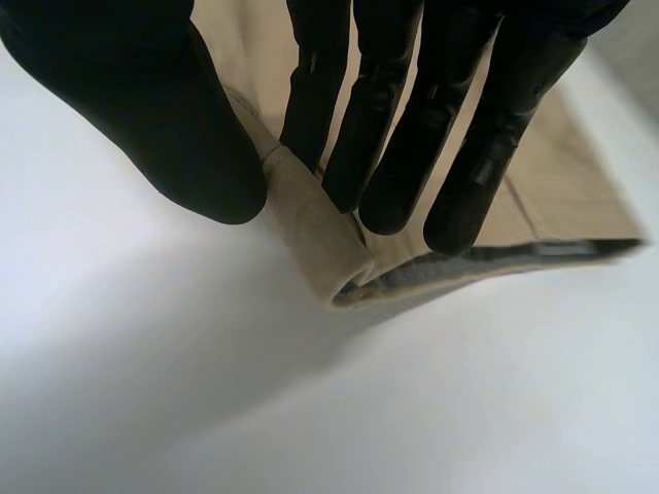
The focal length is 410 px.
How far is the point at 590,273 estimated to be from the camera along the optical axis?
421mm

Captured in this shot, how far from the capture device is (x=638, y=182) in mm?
529

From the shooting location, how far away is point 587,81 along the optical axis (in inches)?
23.27

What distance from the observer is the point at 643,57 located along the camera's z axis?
0.598 meters

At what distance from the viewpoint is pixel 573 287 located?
0.405 m
